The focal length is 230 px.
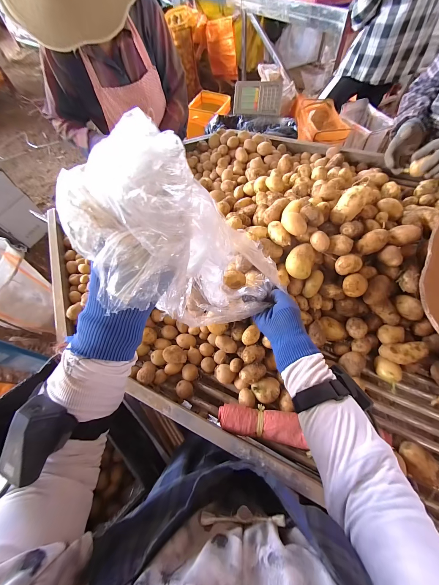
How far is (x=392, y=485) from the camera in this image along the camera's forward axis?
0.232m

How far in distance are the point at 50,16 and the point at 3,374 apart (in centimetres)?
168.0

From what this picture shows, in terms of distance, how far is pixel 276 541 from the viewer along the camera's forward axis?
0.186m

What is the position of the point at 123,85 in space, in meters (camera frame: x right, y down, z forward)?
(-0.295, -0.635, 0.716)

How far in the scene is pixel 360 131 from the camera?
129.7cm

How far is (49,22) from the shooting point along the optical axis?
1.642 feet

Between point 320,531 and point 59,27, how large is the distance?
956mm

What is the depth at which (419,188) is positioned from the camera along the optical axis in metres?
0.654

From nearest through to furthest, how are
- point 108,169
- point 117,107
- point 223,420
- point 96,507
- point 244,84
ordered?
point 108,169
point 223,420
point 96,507
point 117,107
point 244,84

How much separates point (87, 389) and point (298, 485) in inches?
14.79

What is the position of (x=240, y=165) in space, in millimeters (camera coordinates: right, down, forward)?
(72, -444, 819)

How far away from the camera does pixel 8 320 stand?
1.060 metres

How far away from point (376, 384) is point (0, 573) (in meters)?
0.607

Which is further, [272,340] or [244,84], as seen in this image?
[244,84]

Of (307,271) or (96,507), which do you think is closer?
(307,271)

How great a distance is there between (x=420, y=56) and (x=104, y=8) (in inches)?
60.66

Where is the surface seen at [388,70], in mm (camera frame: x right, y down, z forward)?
(865, -1140, 1200)

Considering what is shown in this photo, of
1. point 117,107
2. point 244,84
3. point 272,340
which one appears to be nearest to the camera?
point 272,340

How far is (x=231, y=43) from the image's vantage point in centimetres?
203.8

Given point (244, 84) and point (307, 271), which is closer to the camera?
point (307, 271)

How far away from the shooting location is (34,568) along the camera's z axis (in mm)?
153

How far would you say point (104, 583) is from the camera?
16.8 cm

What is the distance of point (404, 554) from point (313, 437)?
118 mm
